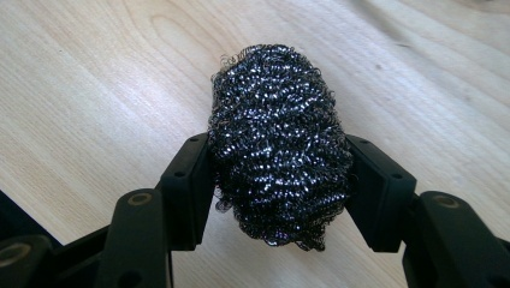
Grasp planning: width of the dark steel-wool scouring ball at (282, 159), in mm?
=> My estimate is 41 mm.
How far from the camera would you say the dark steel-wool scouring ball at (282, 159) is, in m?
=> 0.069 m.
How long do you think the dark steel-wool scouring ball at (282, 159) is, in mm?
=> Approximately 58 mm.
